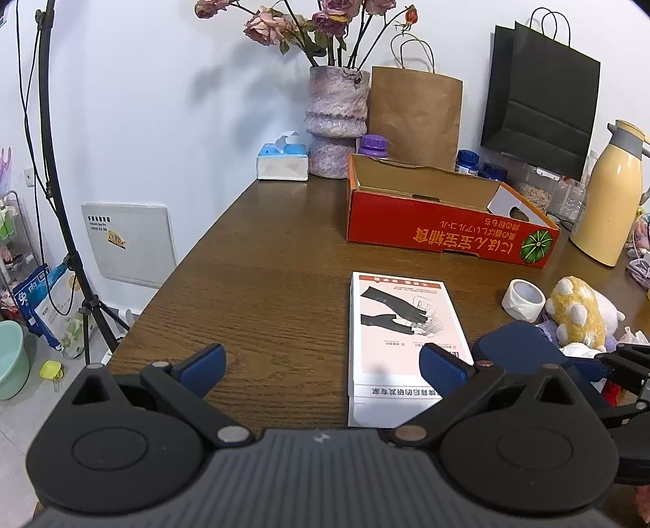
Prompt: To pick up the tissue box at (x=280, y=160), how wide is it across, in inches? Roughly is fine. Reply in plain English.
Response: The span of the tissue box at (x=280, y=160) from edge to edge is 4 inches.

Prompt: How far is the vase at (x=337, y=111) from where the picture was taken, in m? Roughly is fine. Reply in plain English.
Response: The vase at (x=337, y=111) has a depth from the camera of 0.53 meters.

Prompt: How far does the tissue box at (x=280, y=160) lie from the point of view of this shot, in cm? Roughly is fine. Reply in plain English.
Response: Relative to the camera, the tissue box at (x=280, y=160) sits at a depth of 56 centimeters.

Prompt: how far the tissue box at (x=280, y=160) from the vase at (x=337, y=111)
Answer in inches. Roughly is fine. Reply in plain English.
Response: Going straight from the tissue box at (x=280, y=160) to the vase at (x=337, y=111) covers 6 inches.

